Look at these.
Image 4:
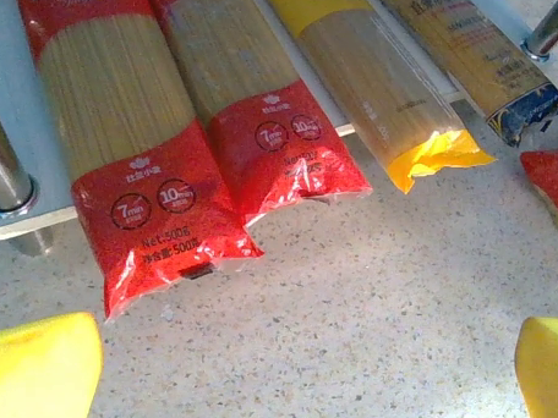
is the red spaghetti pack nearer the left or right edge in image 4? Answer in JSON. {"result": "left"}
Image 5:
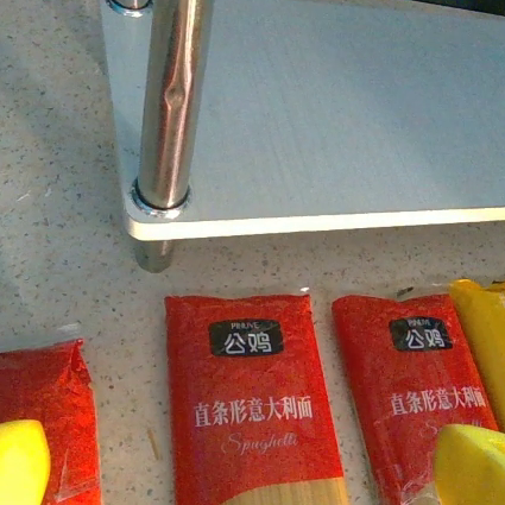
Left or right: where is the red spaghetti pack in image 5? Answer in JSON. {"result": "right"}
